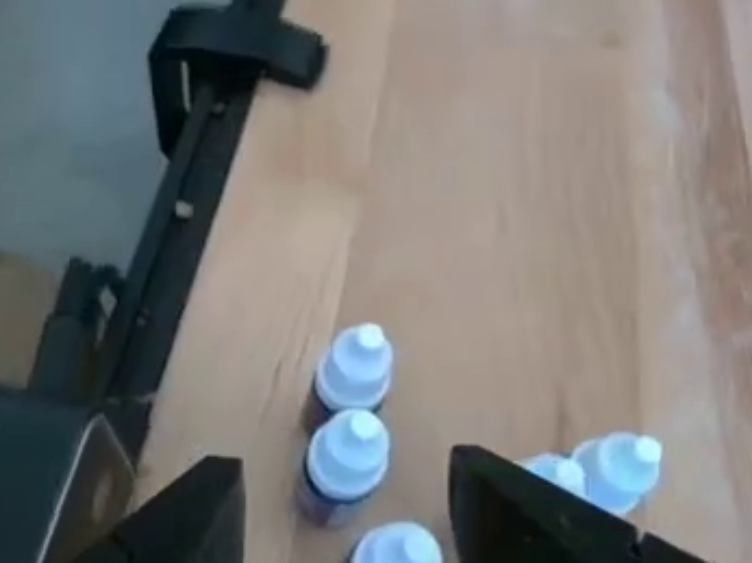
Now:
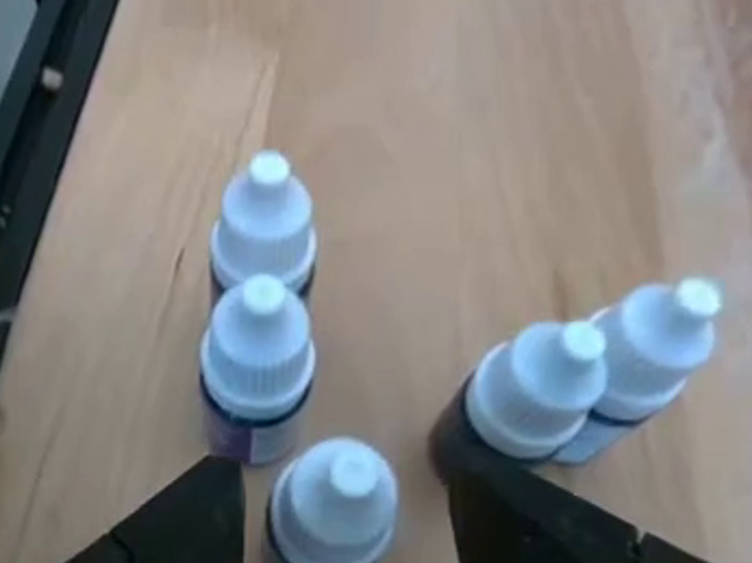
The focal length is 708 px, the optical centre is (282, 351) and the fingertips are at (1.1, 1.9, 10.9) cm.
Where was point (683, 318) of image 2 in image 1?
[638, 463]
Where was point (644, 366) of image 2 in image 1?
[611, 489]
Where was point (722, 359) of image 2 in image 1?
[678, 476]
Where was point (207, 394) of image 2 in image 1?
[308, 477]
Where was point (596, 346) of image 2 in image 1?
[578, 477]
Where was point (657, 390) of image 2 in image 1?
[620, 504]
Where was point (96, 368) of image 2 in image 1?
[214, 443]
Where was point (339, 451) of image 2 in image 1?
[409, 535]
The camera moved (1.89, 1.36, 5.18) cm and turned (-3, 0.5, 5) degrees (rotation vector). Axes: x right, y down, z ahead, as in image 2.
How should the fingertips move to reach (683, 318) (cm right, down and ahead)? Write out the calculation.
Match in image 1: (638, 463)
Lens distortion: small
With the camera's turn undone = (638, 463) rotated by (3, -0.5, -5) degrees = (635, 394)
Shift in y = 394 − 318 = 76 px
Pixels from centre = 394 − 351 = 43 px
Depth = (focal length × move down − pixels from centre × move ahead) / shift = (708 × 1.36 − 43 × 5.18) / 76 = (962.88 − 222.74) / 76 = 740.14 / 76 = 9.7 cm
Right of the camera = (x − centre x) × depth / focal length = (683 − 282) × 9.7 / 708 = 5.5 cm
Down from the camera = (y − centre y) × depth / focal length = (318 − 351) × 9.7 / 708 = -0.5 cm
From the fingertips = (right, down, depth) − fingertips = (5.5, -0.5, 9.7) − (1.1, 1.9, 10.9) = (4.4, -2.4, -1.2) cm
Between the fingers? no
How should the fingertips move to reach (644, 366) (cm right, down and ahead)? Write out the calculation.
Match in image 1: (611, 489)
Lens distortion: small
With the camera's turn undone = (611, 489) rotated by (3, -0.5, -5) degrees = (610, 422)
Shift in y = 422 − 366 = 56 px
Pixels from centre = 422 − 351 = 71 px
Depth = (focal length × move down − pixels from centre × move ahead) / shift = (708 × 1.36 − 71 × 5.18) / 56 = (962.88 − 367.78) / 56 = 595.1 / 56 = 10.6 cm
Right of the camera = (x − centre x) × depth / focal length = (644 − 282) × 10.6 / 708 = 5.4 cm
Down from the camera = (y − centre y) × depth / focal length = (366 − 351) × 10.6 / 708 = 0.2 cm
From the fingertips = (right, down, depth) − fingertips = (5.4, 0.2, 10.6) − (1.1, 1.9, 10.9) = (4.3, -1.7, -0.3) cm
Between the fingers? maybe
